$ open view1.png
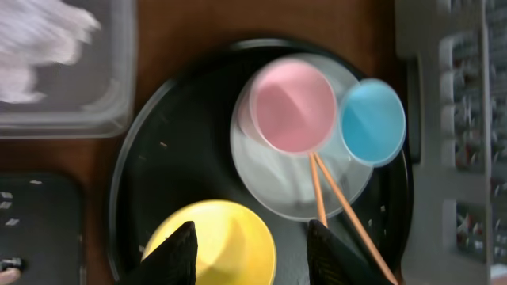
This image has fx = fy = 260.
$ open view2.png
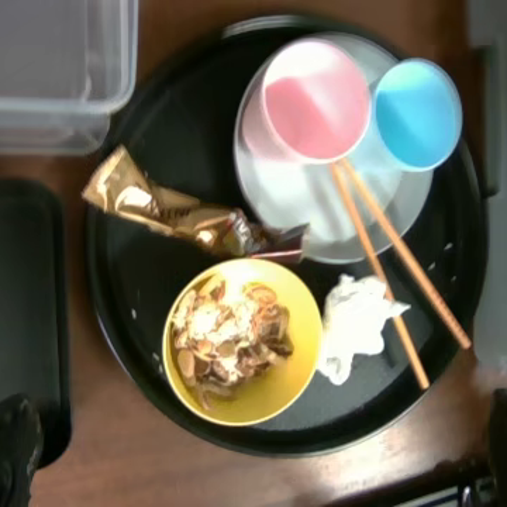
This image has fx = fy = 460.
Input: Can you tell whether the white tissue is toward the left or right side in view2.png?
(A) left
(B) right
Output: (B) right
